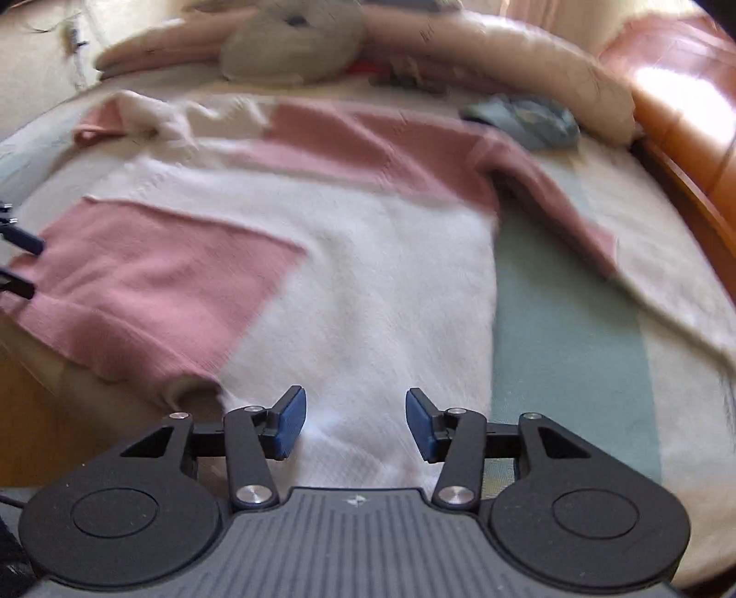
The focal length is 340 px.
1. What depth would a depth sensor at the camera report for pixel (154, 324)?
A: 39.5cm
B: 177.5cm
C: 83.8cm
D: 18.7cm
D
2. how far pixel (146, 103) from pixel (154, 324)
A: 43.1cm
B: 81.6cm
A
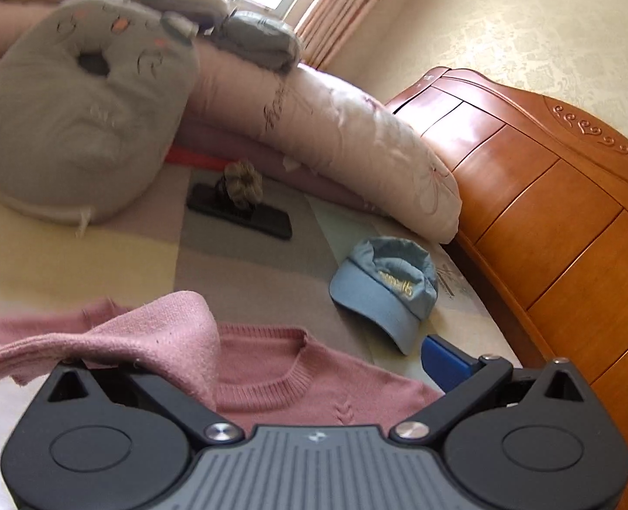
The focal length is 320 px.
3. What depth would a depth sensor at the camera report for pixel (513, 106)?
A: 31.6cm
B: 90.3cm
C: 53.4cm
B
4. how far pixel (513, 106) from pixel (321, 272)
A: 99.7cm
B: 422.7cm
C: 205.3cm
A
